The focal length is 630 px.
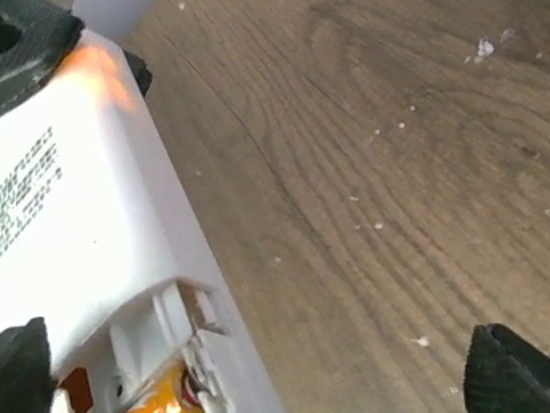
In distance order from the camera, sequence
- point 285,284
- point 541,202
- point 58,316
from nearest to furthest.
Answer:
1. point 58,316
2. point 541,202
3. point 285,284

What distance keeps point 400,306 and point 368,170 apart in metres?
0.084

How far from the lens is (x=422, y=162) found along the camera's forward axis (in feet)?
1.149

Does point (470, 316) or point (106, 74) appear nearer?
point (106, 74)

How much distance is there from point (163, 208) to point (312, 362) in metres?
0.261

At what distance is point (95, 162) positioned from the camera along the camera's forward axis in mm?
120

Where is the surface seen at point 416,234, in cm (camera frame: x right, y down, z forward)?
(7.6, 1.4, 34.0)

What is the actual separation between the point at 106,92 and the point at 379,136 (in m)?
0.260

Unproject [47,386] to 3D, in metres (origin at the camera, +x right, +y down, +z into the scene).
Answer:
(-0.035, 0.027, 0.098)

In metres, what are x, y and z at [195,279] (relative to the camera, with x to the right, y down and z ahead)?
(-0.013, 0.012, 0.103)

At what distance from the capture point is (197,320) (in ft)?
0.319

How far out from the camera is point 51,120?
13.6 centimetres

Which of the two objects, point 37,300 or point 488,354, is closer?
point 488,354

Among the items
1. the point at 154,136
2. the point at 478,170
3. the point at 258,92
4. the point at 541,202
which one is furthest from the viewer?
the point at 258,92

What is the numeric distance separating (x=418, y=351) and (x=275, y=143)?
175 mm

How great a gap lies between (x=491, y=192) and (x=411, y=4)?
0.473 ft

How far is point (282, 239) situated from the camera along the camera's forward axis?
0.400m

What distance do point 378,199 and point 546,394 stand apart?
0.292 meters

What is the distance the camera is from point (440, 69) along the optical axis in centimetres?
36.2

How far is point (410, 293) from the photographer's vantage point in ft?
1.087

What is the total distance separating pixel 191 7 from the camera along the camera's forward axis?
56.0 cm

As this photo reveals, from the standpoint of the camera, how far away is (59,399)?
0.107m

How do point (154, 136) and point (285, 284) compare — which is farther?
point (285, 284)
